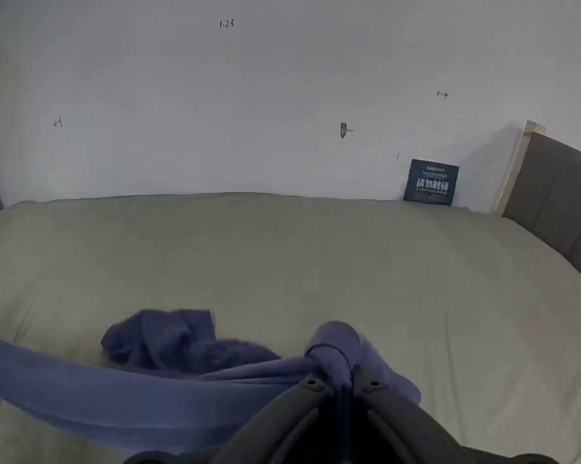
Question: Can you tell me which is farther away, pixel column 192, row 113 or pixel column 409, row 410?
A: pixel column 192, row 113
B: pixel column 409, row 410
Answer: A: pixel column 192, row 113

Question: Given 0.2m, is pixel column 380, row 334 nearer the camera than that?
A: Yes
B: No
Answer: B: No

Question: How far is pixel column 124, row 233 from where the picture was taken?
A: 0.547m
B: 2.383m
C: 0.262m
D: 1.142m
Answer: A: 0.547m

Question: Given pixel column 122, row 207 and pixel column 567, row 372, return the one farther from the camera.
A: pixel column 567, row 372
B: pixel column 122, row 207
Answer: B: pixel column 122, row 207

Question: Say the depth of pixel column 154, row 176.
A: 0.769m
B: 1.083m
C: 0.547m
Answer: A: 0.769m

Question: Taking depth into account, what's the distance between pixel column 124, row 233 and pixel column 380, row 334?
A: 0.571m
B: 1.004m
C: 1.764m
Answer: A: 0.571m

